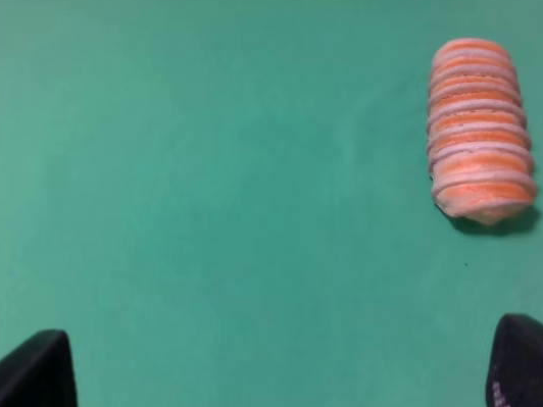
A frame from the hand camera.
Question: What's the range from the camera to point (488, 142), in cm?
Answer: 36.9 cm

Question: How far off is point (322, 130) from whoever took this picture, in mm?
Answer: 441 mm

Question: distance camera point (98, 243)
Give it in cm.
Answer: 38.0 cm

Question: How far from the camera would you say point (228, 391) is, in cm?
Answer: 32.6 cm

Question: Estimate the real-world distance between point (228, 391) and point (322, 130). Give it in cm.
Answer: 19.8 cm

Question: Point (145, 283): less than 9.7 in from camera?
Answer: no

